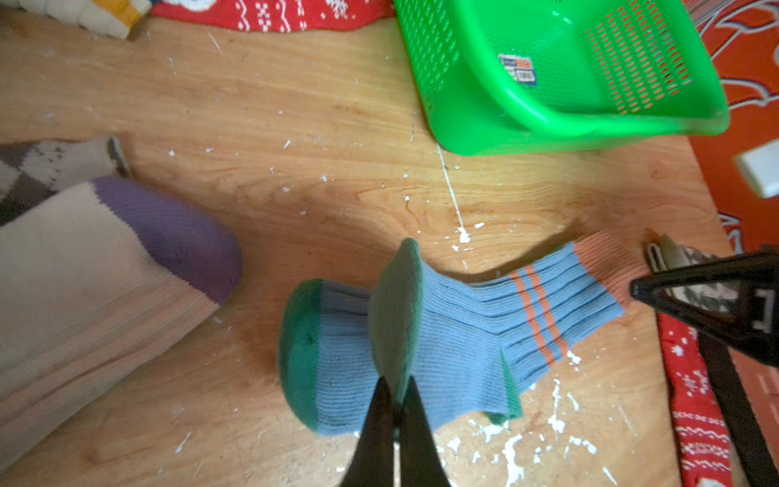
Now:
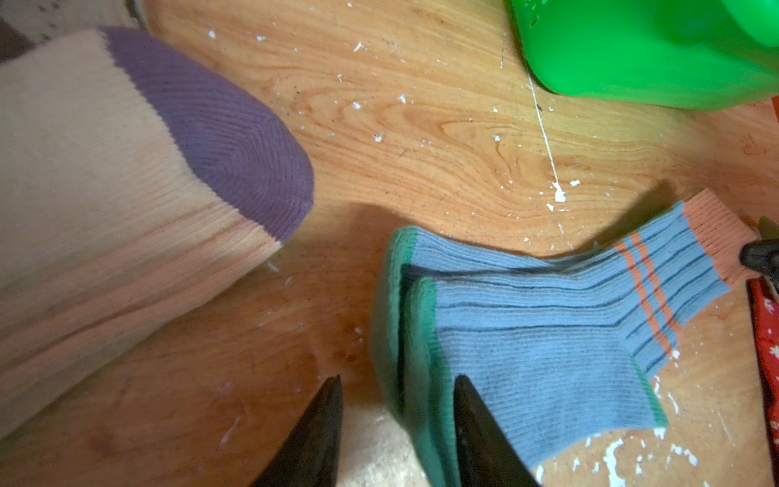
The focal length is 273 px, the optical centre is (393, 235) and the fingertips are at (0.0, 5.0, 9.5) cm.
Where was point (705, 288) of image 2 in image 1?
[596, 312]
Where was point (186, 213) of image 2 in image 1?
[150, 289]
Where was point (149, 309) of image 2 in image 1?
[123, 359]
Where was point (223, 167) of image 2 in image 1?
[175, 254]
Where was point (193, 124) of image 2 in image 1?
[153, 230]
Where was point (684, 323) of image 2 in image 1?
[570, 340]
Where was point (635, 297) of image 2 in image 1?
[522, 315]
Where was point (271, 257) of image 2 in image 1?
[214, 313]
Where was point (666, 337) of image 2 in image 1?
[550, 351]
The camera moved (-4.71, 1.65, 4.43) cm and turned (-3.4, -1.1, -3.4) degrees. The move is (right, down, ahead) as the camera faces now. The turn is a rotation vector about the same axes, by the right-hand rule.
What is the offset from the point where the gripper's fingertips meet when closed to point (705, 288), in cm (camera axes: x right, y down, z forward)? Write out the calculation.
Match in image 1: (596, 312)
Lens distortion: small
With the camera's turn undone = (596, 312) rotated by (3.4, 1.1, 3.4) degrees = (596, 308)
Shift in x = 596 - 705 = -109 px
Pixels from centre = 596 - 393 = 203 px
Depth = (focal length * move right - pixels from centre * move ahead) / shift = (273 * (-4.71) - 203 * 4.43) / (-109) = (-1285.83 - 899.29) / (-109) = -2185.12 / (-109) = 20.0 cm
Right of the camera ≈ 22.9 cm
Down from the camera ≈ 3.7 cm
From the fingertips = (right, down, depth) - fingertips = (22.9, 3.7, 20.0) - (0.0, 5.0, 9.5) = (22.9, -1.3, 10.5) cm
Between the fingers? no
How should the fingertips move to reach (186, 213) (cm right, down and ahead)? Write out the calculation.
Match in image 1: (150, 289)
Lens distortion: small, but non-square pixels can throw off triangulation
Estimated depth ≈ 9.1 cm
Right of the camera = (x - centre x) * depth / focal length = (186 - 393) * 9.1 / 273 = -6.9 cm
Down from the camera = (y - centre y) * depth / focal length = (213 - 235) * 9.1 / 273 = -0.7 cm
From the fingertips = (right, down, depth) - fingertips = (-6.9, -0.7, 9.1) - (0.0, 5.0, 9.5) = (-6.9, -5.7, -0.4) cm
Between the fingers? no
